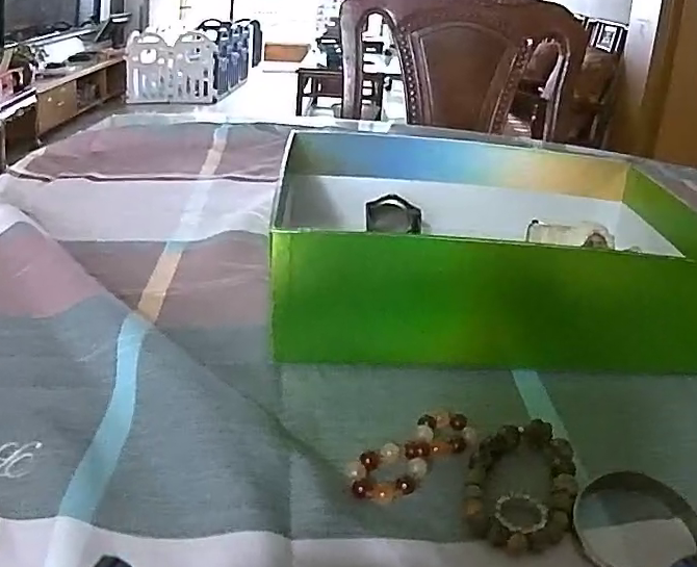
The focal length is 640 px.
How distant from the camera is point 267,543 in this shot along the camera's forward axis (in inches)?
8.45

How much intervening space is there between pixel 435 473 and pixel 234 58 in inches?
210.96

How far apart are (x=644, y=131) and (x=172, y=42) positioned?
3.685 meters

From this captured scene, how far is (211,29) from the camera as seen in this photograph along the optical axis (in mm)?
4992

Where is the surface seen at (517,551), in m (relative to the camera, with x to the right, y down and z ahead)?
(0.063, 0.099, 0.218)

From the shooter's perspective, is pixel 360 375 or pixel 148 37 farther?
pixel 148 37

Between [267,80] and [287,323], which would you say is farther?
[267,80]

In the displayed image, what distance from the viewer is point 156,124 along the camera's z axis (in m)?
0.792

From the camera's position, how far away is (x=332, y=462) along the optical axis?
10.15 inches

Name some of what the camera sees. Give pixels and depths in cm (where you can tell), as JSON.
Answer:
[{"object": "green box", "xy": [512, 316], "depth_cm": 31.2}, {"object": "wooden chair", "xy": [470, 57], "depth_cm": 109.8}, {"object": "dark watch", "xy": [394, 212], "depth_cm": 46.1}, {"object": "red-and-white bead bracelet", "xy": [411, 457]}, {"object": "olive bead bracelet", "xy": [523, 486]}, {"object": "metal bangle", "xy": [637, 524]}]

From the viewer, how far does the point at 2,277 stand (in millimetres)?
395

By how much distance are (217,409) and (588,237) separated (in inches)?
10.87

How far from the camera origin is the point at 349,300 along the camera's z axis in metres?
0.304

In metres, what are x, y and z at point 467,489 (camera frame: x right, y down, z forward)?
(0.047, 0.082, 0.242)

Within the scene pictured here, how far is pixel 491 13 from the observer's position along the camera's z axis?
1.074 m

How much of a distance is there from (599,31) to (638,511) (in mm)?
3074

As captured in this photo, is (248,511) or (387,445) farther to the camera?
(387,445)

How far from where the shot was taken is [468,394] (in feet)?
1.007
